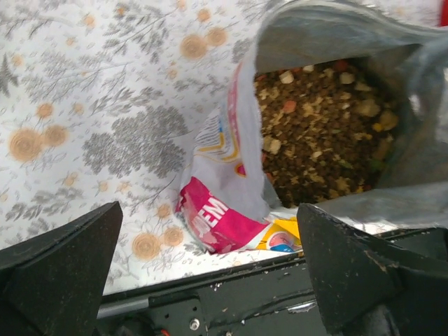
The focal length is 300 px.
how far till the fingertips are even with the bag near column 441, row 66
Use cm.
Around 12.3cm to go.
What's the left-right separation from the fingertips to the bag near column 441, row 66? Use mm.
It comes to 175mm right.
